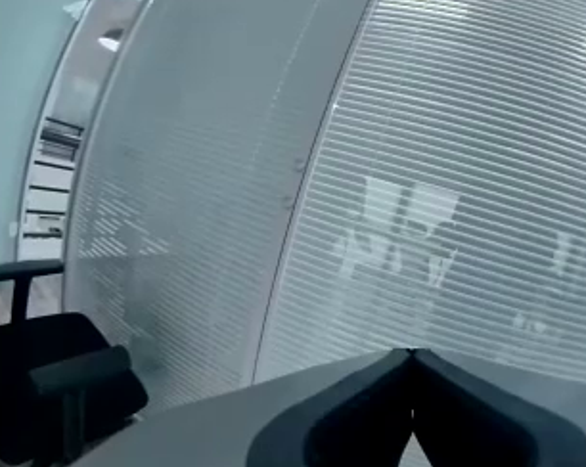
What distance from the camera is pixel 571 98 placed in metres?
0.438

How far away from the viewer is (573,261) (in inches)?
17.85

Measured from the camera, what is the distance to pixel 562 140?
1.506ft

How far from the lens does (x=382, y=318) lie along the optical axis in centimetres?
67.5

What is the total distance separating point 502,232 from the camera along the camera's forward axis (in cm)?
53.7

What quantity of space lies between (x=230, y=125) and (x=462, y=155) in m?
0.684

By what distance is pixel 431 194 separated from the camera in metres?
0.617

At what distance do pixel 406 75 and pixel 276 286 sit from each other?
663 millimetres

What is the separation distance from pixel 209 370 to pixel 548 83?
4.243 ft

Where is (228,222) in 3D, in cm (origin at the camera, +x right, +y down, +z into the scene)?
(-18.7, -3.0, 88.5)

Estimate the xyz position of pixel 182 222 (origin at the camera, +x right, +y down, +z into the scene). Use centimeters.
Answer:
(-35.6, -3.1, 97.5)

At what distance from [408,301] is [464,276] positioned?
0.147m

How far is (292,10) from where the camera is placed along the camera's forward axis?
81.4cm

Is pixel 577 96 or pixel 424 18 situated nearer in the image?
pixel 577 96

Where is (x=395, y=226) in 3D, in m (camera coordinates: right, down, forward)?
(0.240, -0.014, 0.659)

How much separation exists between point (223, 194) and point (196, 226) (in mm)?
142

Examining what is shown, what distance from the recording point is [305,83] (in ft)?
2.555

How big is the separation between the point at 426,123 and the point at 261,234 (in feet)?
1.736

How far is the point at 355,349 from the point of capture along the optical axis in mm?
707

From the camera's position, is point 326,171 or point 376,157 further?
point 326,171
